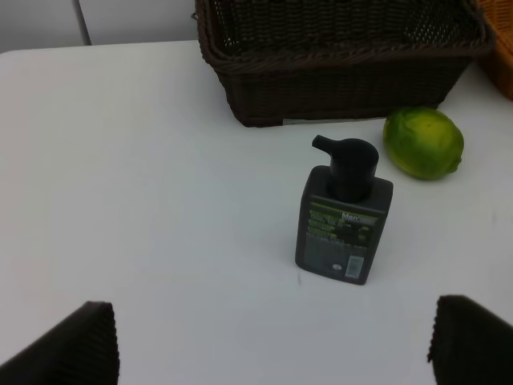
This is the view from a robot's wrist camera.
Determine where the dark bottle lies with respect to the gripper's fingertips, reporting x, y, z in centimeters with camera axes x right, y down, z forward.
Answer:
(5.6, -2.6, 22.2)
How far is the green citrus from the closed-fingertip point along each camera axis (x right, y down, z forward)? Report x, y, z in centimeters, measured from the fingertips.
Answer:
(14.9, -8.2, 33.7)
